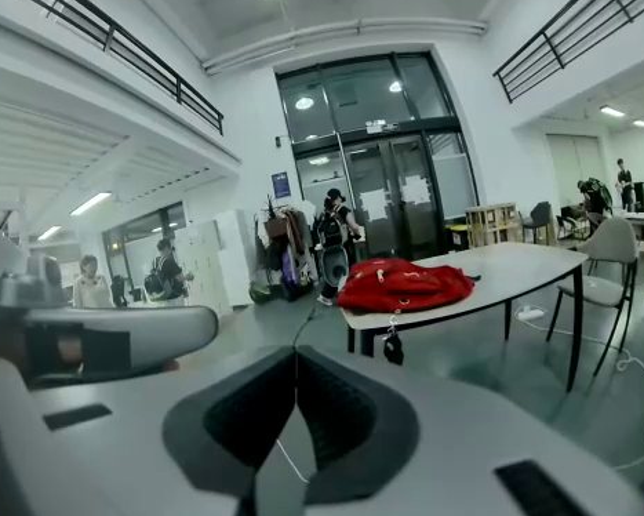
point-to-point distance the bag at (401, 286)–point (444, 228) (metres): 3.79
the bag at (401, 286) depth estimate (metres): 0.69
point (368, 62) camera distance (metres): 3.36
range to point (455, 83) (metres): 3.01
